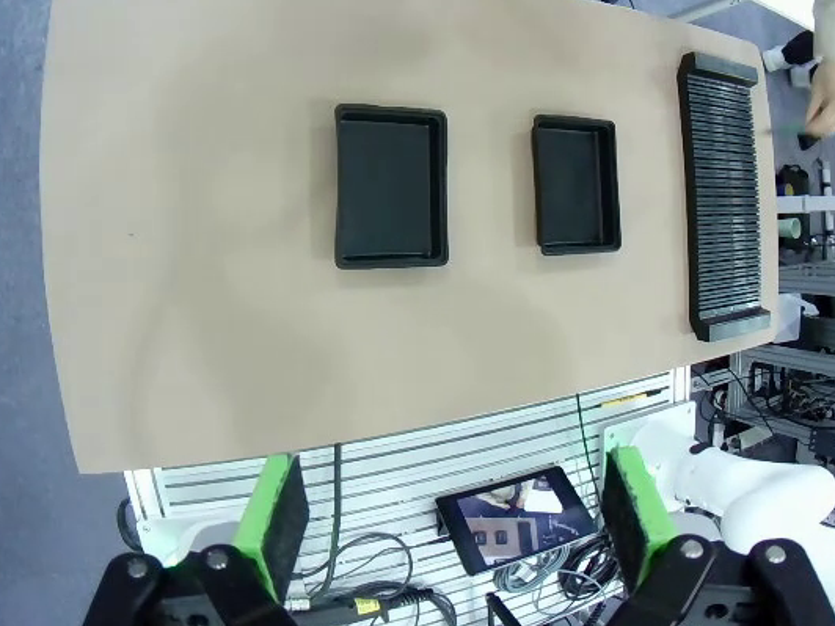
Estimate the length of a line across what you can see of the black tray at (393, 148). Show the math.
Real size: about 13.0 cm
Edges: (338, 185), (444, 185)
Apparent size = 444 - 338 = 106 px
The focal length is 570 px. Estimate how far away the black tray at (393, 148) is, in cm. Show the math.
Distance from the camera = focal length * real size / apparent size = 570 * 13.0 / 106 = 69.9 cm
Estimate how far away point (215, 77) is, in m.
0.581
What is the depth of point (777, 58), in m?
2.300
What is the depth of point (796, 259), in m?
2.408
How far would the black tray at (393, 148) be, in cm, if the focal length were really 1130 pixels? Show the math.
Distance from the camera = focal length * real size / apparent size = 1130 * 13.0 / 106 = 138.6 cm
